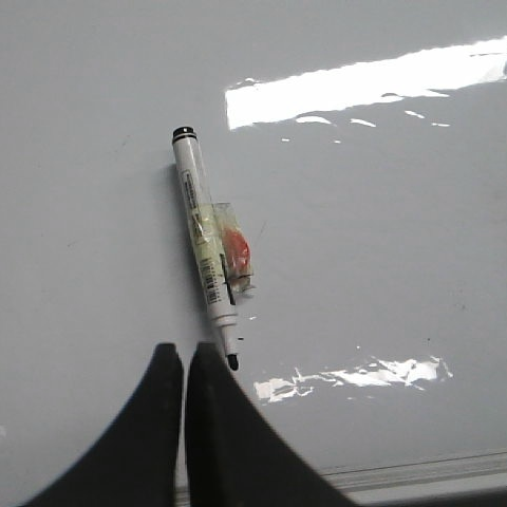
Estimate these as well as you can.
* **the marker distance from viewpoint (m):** 0.275
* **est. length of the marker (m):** 0.134
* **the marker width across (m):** 0.016
